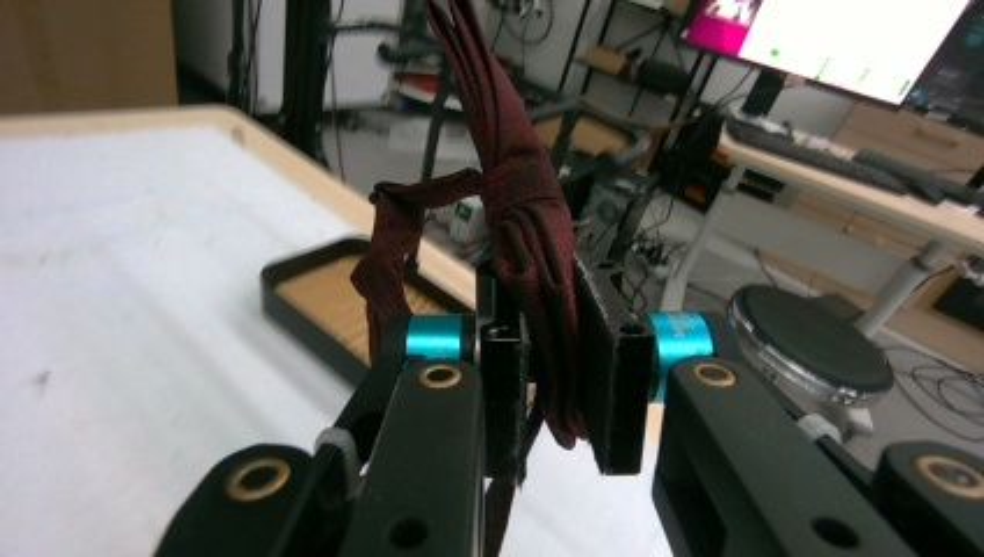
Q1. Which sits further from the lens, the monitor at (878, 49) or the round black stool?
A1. The monitor is further.

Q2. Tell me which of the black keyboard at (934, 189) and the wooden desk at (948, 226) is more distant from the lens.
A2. The black keyboard is the farther one.

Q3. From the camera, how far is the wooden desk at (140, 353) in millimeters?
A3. Somewhere near 296mm.

